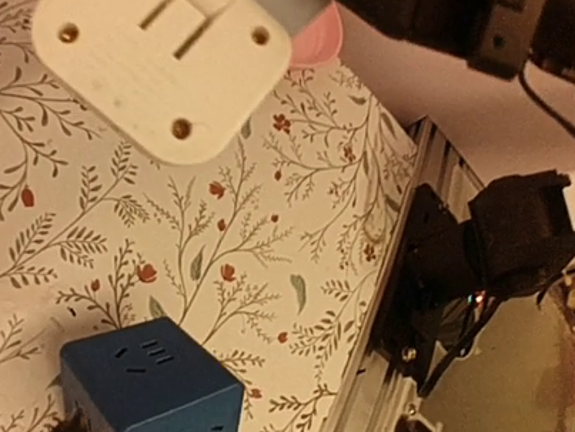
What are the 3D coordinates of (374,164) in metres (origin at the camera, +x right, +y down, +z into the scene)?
(0.083, -0.048, 0.454)

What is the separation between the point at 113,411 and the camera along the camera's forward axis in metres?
0.16

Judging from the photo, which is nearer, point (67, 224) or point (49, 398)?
point (49, 398)

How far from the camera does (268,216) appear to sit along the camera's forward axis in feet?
1.13

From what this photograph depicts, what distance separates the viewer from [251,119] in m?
0.37

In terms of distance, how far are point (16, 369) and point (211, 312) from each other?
0.397ft

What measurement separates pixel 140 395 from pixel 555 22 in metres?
0.19

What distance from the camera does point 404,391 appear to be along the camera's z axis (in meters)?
0.37

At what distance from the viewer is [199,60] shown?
123mm

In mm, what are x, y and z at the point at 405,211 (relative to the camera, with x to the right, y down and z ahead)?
(114, -4, 460)

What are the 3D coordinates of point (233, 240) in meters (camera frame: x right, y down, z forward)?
(-0.035, 0.016, 0.317)

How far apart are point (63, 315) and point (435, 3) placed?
21.8 centimetres

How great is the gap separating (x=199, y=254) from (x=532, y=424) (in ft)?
1.52

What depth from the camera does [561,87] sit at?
1.566 feet

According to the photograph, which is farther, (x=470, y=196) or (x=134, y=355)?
(x=470, y=196)

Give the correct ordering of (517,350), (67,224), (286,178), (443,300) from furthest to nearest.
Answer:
(517,350) → (443,300) → (286,178) → (67,224)

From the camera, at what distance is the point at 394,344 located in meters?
0.37

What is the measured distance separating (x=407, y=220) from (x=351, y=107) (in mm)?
120

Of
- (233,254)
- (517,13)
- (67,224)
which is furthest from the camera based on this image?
(233,254)

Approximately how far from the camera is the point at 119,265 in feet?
0.85

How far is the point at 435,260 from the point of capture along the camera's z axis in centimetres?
39.5

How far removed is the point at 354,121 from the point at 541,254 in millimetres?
219

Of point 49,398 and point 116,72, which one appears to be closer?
point 116,72
